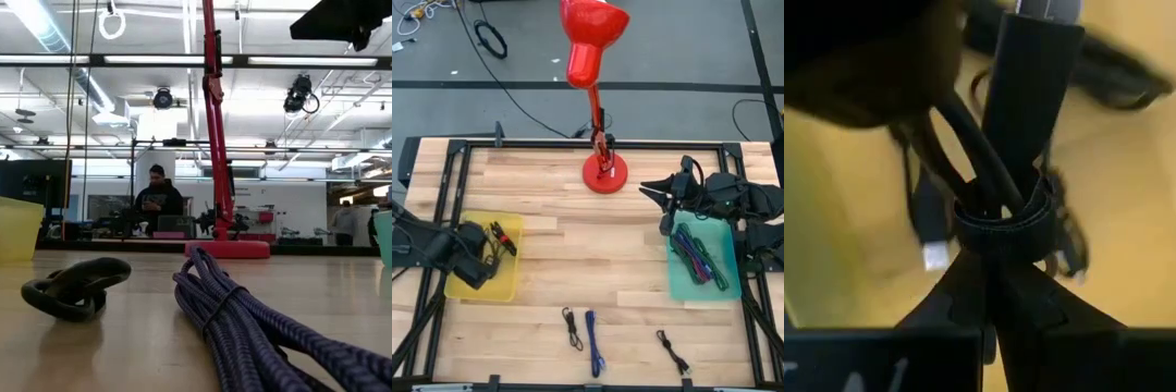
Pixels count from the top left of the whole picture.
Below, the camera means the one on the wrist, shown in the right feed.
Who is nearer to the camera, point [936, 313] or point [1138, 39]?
Point [936, 313].
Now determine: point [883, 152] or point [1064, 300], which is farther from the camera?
Point [883, 152].
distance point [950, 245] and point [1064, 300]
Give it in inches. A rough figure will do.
5 in.
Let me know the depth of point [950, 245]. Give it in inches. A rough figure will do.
7 in.
